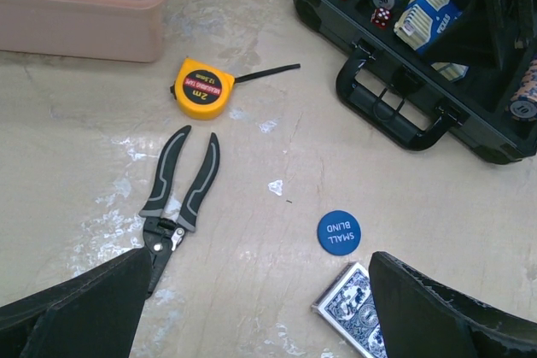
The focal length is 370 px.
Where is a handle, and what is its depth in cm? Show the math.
Location: (208, 168)
Edge pixels: (184, 227), (218, 140)
Apparent size = sqrt((218 - 184)^2 + (227 - 140)^2) = 93 px
Real size: about 9.7 cm
Depth = focal length * real size / apparent size = 370 * 9.7 / 93 = 38.6 cm
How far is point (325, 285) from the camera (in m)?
0.39
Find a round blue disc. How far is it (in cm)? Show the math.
Location: (340, 230)
Edge pixels: (339, 210), (339, 255)
Apparent size = 255 - 210 = 45 px
Real size: about 4.9 cm
Depth = focal length * real size / apparent size = 370 * 4.9 / 45 = 40.3 cm
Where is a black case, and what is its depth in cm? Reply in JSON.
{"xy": [463, 104], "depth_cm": 40.7}
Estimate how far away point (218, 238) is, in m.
0.37
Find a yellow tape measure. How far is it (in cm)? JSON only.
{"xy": [201, 90], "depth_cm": 38.2}
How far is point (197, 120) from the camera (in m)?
0.40
